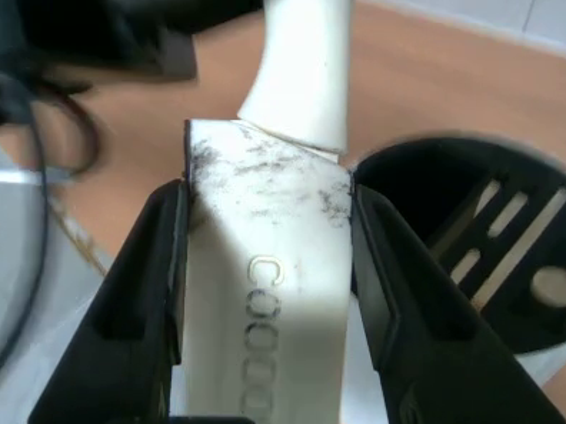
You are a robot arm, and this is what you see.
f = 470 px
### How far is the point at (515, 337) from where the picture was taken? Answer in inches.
8.6 inches

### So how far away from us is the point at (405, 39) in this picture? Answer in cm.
73.1 centimeters

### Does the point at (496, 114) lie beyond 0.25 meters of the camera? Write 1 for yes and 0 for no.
1

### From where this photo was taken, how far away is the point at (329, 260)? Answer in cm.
11.8 centimeters

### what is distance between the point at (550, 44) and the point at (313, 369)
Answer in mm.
699 millimeters

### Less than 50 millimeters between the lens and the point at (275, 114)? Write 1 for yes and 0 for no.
0

